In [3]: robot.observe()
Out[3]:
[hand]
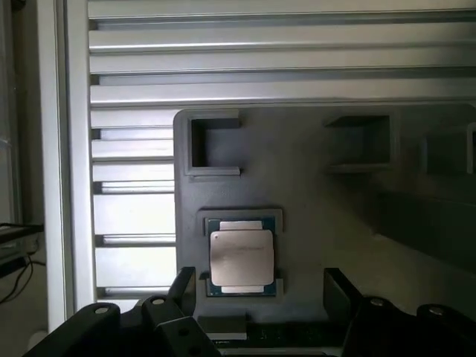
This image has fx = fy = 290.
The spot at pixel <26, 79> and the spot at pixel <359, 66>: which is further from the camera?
spot at pixel <26, 79>

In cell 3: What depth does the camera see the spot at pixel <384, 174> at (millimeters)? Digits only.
204

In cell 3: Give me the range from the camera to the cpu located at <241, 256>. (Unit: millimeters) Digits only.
192

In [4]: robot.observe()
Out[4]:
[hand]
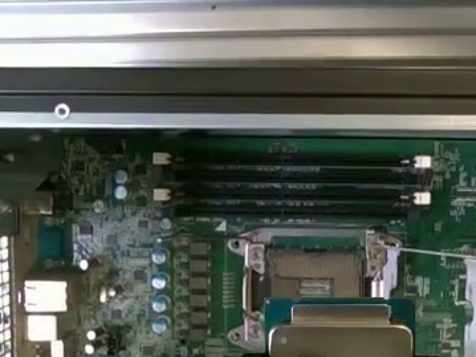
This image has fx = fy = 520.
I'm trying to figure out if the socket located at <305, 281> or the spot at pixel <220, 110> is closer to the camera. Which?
spot at pixel <220, 110>

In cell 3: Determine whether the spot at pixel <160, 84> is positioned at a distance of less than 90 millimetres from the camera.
no

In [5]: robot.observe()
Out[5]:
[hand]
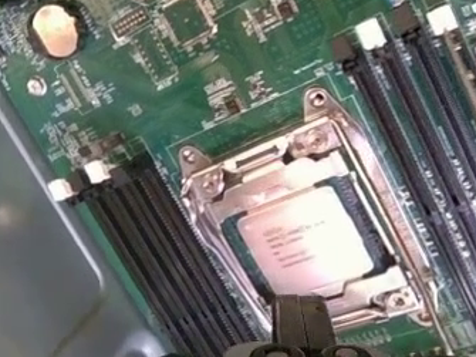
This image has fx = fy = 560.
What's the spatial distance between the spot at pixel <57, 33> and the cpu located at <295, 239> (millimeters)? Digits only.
119

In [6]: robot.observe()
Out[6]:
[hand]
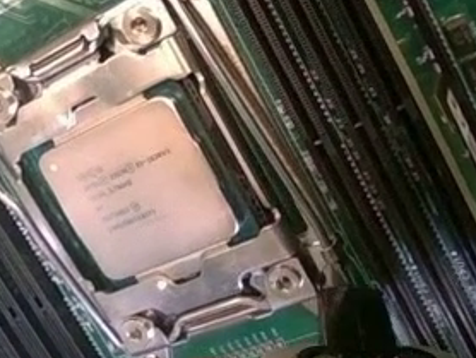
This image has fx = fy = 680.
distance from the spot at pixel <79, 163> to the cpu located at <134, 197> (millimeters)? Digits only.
16

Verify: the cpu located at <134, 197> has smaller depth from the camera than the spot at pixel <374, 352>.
no

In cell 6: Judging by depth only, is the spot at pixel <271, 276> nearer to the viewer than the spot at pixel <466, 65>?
no

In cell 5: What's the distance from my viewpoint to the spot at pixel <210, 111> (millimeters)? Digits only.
211

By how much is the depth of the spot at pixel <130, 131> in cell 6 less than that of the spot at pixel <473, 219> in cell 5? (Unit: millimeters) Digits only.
33

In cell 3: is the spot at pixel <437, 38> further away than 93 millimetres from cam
yes

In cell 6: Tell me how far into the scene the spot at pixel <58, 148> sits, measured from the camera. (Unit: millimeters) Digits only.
170

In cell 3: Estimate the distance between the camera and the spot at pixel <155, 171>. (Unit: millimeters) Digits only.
213

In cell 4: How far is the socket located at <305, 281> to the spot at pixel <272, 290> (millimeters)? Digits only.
20

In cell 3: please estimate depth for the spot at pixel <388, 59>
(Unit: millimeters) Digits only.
208

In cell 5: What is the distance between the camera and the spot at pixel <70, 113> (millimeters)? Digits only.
231

